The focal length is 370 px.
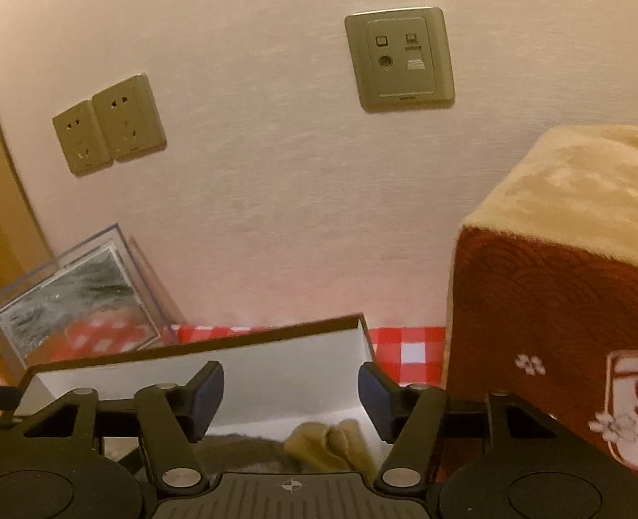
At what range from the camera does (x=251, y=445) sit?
0.287m

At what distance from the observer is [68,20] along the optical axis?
305 millimetres

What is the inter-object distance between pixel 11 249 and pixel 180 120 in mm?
355

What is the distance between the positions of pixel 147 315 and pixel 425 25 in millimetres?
448

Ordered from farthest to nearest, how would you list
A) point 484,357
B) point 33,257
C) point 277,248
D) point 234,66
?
1. point 33,257
2. point 277,248
3. point 234,66
4. point 484,357

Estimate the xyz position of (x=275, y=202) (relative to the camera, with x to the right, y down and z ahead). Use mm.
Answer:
(-45, -61, 391)

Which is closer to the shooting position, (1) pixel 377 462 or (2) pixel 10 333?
(1) pixel 377 462

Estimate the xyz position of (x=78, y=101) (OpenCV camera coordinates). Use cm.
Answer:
(-29.0, -20.0, 36.3)

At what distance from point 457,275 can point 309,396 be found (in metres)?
0.204

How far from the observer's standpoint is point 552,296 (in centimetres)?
14.0

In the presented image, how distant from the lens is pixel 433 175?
0.341m

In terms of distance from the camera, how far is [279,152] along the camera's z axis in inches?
14.19

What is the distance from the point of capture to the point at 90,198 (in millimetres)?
437

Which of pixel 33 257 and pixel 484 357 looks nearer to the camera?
pixel 484 357

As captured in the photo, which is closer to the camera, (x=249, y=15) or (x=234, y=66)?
(x=249, y=15)

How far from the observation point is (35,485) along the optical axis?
41mm

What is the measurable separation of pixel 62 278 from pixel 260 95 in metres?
0.317

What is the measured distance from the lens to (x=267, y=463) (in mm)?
277

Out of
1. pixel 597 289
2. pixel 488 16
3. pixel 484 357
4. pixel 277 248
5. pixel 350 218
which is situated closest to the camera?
pixel 597 289

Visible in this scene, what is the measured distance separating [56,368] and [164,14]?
14.68 inches

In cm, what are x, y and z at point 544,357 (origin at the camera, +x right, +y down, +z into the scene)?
(11.2, 4.6, 15.6)

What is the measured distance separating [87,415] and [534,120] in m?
0.372

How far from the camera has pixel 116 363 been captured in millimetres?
293
